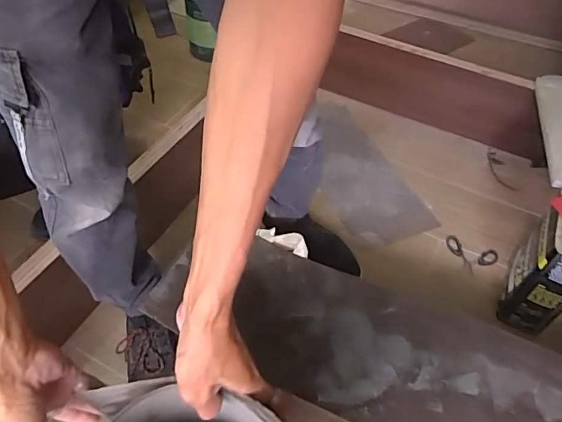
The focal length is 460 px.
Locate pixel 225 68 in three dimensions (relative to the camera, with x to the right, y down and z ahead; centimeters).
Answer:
(-3.7, -9.4, 30.1)

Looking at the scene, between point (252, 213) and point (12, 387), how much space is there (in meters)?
0.215

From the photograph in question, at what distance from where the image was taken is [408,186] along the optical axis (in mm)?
1256

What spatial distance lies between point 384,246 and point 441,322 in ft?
1.273

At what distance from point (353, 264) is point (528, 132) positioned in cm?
80.8

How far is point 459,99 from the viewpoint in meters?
1.646

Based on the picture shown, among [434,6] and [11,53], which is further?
[434,6]

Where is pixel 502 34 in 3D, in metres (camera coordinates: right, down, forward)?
(0.805, -0.645, 1.678)

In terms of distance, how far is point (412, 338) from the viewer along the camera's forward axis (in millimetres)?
682

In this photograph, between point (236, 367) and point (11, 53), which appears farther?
point (11, 53)

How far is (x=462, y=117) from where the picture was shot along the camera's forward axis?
1.614 meters

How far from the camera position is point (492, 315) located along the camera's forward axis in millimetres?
974

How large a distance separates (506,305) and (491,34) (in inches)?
46.43

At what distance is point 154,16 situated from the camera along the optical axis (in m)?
0.483

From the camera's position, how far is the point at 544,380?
647mm

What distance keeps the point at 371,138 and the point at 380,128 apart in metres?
0.055

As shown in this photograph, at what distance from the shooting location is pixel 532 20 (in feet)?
5.302

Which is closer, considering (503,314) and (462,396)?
(462,396)

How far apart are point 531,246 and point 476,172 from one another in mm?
447

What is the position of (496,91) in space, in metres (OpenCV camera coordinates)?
(0.723, -0.402, 1.545)

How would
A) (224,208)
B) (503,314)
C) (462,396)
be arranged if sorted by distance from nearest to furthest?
(224,208) → (462,396) → (503,314)

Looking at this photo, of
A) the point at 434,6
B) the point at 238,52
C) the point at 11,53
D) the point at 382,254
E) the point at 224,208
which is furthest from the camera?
the point at 434,6

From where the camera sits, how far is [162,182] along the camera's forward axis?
1133 mm
